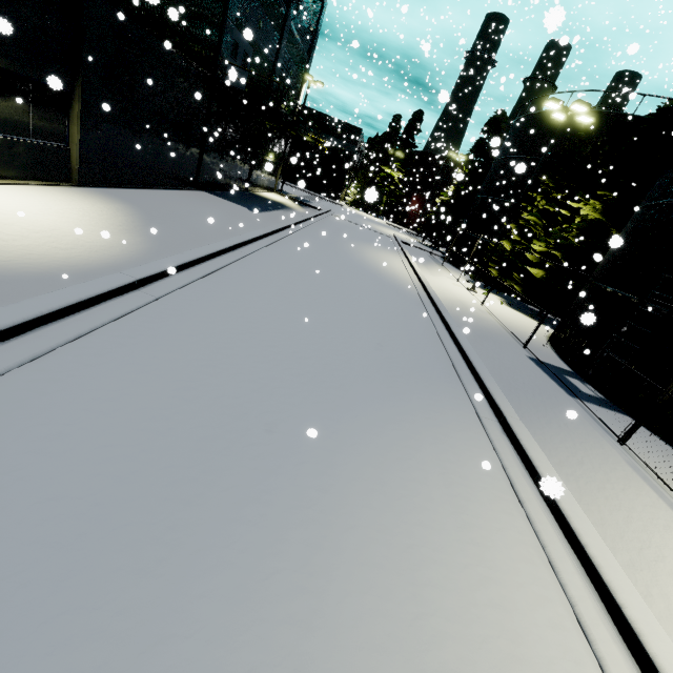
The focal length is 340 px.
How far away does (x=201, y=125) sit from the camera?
1653 cm

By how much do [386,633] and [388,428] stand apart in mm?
2709

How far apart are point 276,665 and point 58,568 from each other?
5.49 ft

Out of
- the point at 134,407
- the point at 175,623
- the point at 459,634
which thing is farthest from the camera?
the point at 134,407

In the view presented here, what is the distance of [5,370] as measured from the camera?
3631 mm

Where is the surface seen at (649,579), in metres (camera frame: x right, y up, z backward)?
(4.16, -3.24, -4.48)

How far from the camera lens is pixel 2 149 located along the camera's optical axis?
8375mm

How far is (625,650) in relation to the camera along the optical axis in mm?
3244

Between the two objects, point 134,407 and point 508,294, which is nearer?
point 134,407

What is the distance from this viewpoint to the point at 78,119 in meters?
9.85

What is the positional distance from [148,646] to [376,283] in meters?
12.8

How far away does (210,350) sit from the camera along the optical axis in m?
5.40

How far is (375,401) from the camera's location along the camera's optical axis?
19.1 feet

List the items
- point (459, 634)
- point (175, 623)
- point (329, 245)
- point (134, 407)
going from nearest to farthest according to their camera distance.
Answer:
1. point (175, 623)
2. point (459, 634)
3. point (134, 407)
4. point (329, 245)

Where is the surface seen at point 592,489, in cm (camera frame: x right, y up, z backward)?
(452, -270, -594)

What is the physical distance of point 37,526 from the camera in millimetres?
2553

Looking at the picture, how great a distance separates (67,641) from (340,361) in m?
5.09

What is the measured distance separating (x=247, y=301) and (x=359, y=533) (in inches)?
219

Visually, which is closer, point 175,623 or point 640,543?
point 175,623

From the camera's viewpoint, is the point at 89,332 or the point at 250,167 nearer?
the point at 89,332

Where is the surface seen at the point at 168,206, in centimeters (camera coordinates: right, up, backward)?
(-626, 485, -1255)

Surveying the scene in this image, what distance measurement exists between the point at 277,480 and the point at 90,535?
5.38ft

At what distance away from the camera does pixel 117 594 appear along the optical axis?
92.9 inches
